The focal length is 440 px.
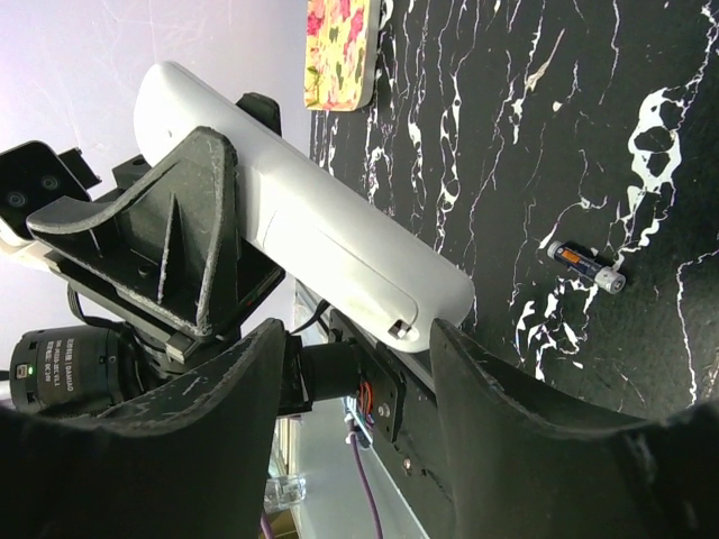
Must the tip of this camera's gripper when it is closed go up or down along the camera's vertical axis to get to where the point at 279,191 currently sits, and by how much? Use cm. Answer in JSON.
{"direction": "up", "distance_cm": 4.7}

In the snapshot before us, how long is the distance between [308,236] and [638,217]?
0.507ft

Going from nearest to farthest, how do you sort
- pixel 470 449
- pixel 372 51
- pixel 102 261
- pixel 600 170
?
pixel 470 449 → pixel 102 261 → pixel 600 170 → pixel 372 51

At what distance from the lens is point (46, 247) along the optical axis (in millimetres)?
207

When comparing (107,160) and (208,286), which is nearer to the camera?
(208,286)

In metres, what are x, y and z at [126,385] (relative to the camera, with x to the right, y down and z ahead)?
(-0.137, 0.064, 0.251)

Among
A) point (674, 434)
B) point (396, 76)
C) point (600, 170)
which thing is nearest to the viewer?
point (674, 434)

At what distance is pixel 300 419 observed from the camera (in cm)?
81.0

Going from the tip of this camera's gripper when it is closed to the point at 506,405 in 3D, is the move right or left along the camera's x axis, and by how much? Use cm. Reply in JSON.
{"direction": "right", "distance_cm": 2.7}

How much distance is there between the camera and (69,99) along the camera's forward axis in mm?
569

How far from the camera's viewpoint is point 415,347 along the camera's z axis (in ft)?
0.515

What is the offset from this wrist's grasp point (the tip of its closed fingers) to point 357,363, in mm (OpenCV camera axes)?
(-5, 79, 337)

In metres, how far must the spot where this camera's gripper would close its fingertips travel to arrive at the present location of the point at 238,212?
0.061

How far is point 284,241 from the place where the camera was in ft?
0.513

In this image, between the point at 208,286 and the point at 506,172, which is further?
the point at 506,172

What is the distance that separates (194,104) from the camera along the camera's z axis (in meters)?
0.148

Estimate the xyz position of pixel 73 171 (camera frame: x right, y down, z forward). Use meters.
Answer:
(-0.160, -0.057, 0.240)

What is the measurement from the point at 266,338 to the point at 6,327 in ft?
2.335

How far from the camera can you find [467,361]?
104 millimetres

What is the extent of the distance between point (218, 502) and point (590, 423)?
0.066 meters

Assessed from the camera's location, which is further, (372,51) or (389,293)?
(372,51)

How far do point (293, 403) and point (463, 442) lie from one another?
0.361m

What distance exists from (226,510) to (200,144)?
0.103m

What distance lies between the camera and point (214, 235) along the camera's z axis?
6.06 inches

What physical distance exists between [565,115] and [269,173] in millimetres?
174

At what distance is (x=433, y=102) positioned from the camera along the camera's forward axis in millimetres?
354

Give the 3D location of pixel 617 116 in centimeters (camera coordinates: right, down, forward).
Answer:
(12.1, -7.6, 20.8)
